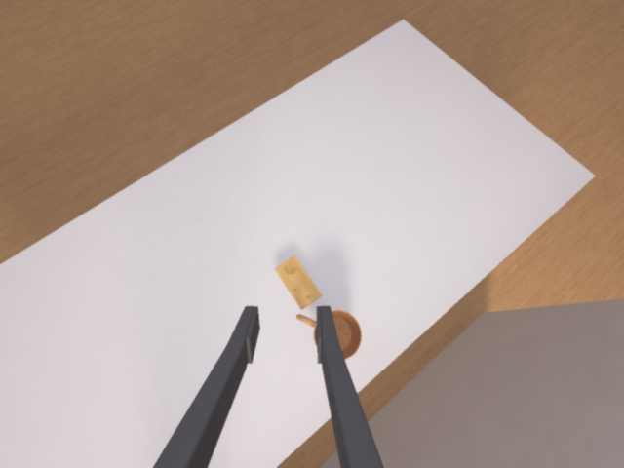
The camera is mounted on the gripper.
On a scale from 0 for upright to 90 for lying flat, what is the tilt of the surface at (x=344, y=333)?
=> 90 deg
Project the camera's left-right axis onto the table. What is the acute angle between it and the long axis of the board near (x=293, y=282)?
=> 55 deg
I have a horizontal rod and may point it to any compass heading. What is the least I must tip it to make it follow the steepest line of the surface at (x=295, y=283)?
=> 0 deg
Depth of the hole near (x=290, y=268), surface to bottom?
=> 0.006 metres
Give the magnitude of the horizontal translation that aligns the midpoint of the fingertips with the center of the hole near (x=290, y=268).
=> 0.105 metres
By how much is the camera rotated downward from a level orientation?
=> 72 deg
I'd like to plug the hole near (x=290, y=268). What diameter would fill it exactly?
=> 0.023 metres
